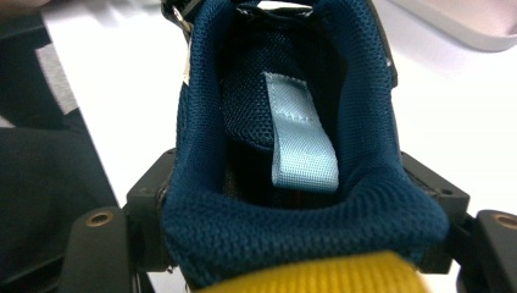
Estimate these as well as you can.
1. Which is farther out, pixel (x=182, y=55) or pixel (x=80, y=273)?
Pixel (x=182, y=55) is farther.
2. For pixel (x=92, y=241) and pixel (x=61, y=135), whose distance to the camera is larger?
Pixel (x=61, y=135) sits farther back.
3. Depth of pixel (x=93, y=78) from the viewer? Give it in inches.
It's roughly 8.4 inches from the lens.
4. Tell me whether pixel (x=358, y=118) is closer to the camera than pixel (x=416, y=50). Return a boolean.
True
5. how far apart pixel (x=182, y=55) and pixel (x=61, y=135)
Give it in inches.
About 7.1 inches apart.
